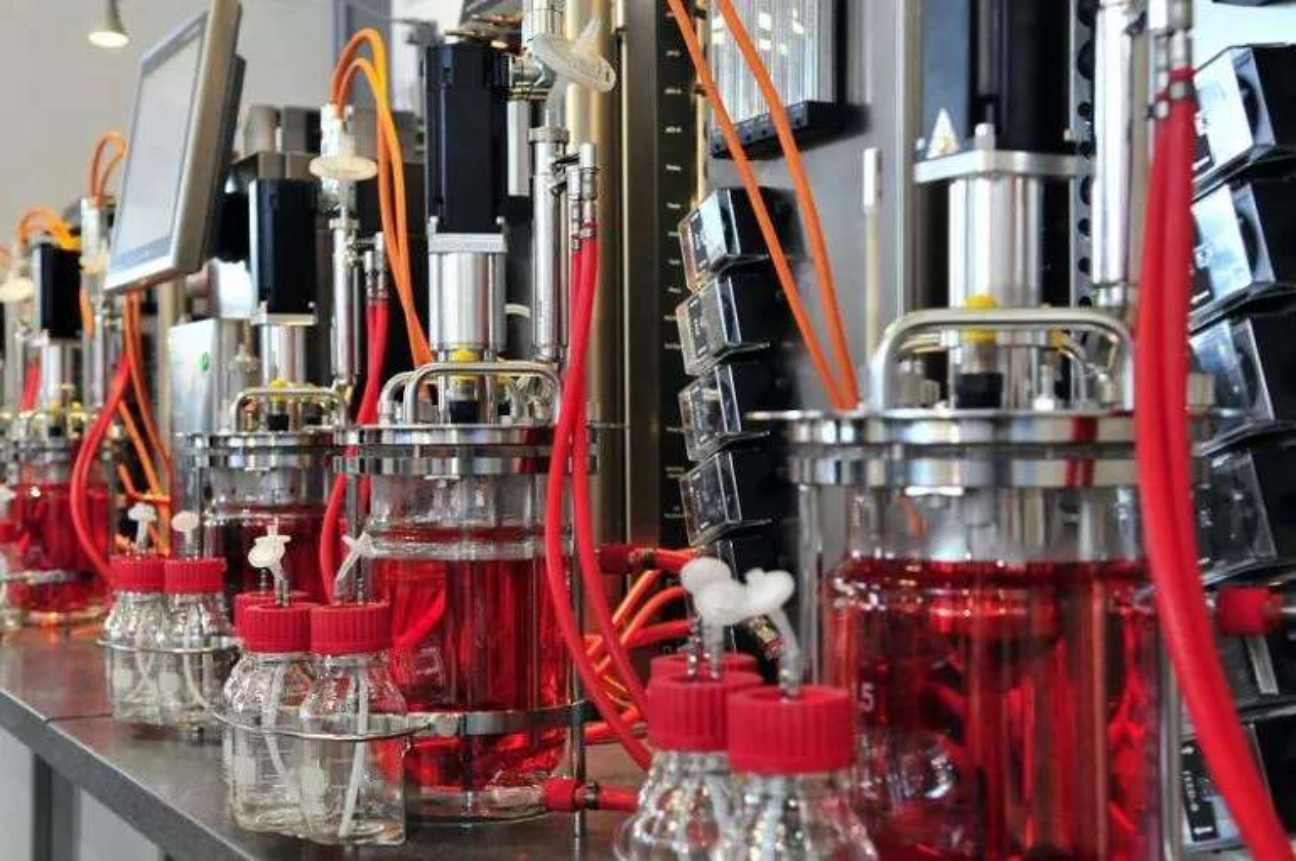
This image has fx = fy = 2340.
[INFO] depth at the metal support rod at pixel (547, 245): 5.5 ft
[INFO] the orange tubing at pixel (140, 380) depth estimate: 8.9 ft
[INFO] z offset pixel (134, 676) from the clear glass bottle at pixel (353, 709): 1.6 ft
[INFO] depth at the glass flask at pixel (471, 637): 5.1 ft
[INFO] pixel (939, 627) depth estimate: 4.1 ft
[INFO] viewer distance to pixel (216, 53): 7.5 ft
